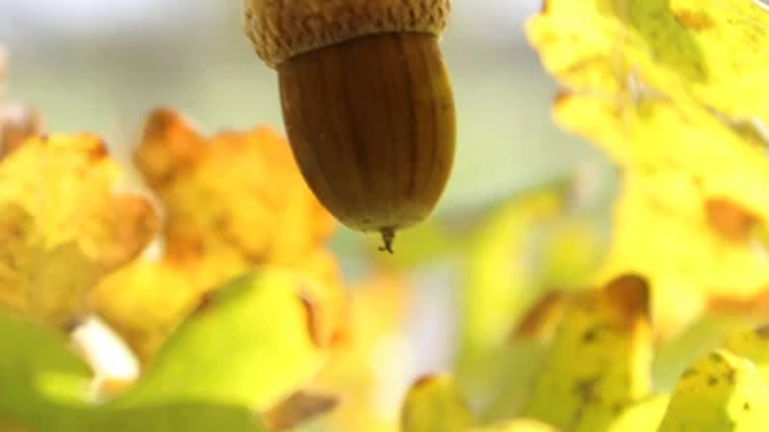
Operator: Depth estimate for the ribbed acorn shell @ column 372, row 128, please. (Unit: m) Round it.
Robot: 0.18
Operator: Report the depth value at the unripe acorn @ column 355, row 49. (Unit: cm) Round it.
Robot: 19
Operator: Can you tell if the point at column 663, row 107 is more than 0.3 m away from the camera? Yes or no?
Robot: No.
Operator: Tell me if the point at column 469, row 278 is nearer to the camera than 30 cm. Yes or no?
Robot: Yes.
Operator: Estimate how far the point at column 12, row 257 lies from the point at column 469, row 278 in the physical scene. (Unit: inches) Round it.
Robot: 3
